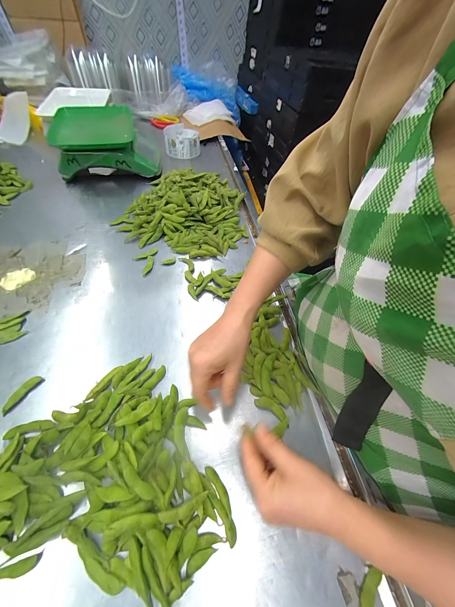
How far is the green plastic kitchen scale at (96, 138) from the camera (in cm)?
74.0
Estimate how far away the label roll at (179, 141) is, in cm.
85.4
